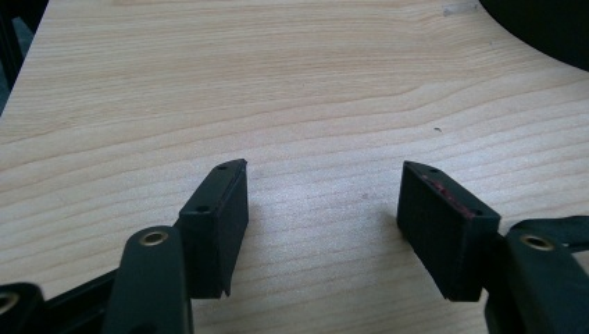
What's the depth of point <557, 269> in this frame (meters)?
The depth is 0.055 m.
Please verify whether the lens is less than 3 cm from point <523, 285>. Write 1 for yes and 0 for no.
0
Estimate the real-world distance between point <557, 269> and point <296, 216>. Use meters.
It comes to 0.072 m.
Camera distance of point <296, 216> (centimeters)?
It's roughly 10.8 cm from the lens.
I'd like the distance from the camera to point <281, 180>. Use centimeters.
Its depth is about 11.6 cm.
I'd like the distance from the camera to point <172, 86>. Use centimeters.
Its depth is about 14.0 cm.
